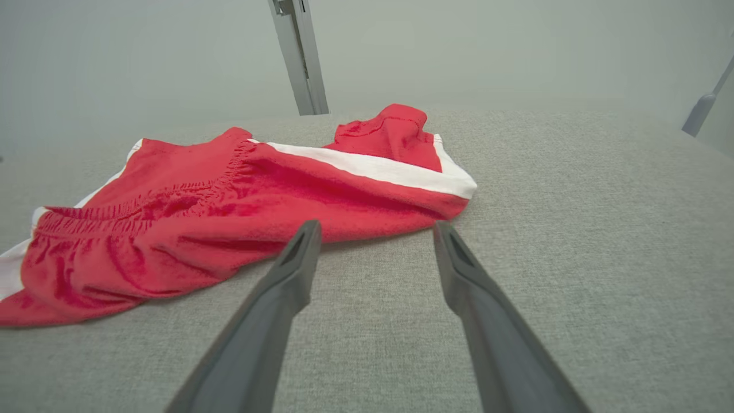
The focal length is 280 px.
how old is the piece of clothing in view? I can't tell its age from a photo.
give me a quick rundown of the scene A red garment with white trim lies crumpled on a grey surface, mostly toward the left. Two dark gripper fingers reach in from the bottom edge. Behind the surface is a plain pale background with a metal upright.
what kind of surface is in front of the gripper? It's a flat grey surface with a fine, fabric-like texture.
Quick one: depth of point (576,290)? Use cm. 16
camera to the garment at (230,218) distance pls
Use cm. 18
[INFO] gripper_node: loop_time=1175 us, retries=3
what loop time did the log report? The log reported a loop time of 1175 us.
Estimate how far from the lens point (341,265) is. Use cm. 19
